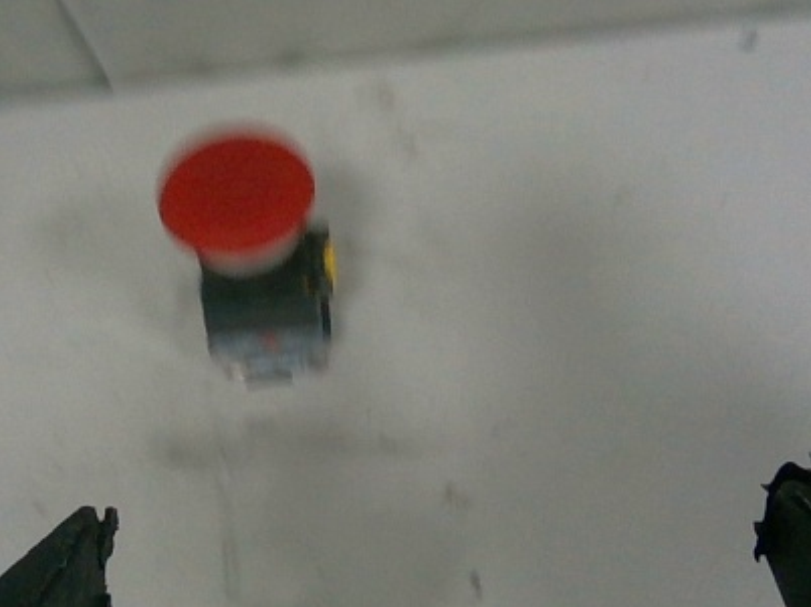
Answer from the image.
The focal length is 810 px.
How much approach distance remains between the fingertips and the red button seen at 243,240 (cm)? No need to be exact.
approximately 9 centimeters

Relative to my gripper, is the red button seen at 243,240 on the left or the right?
left

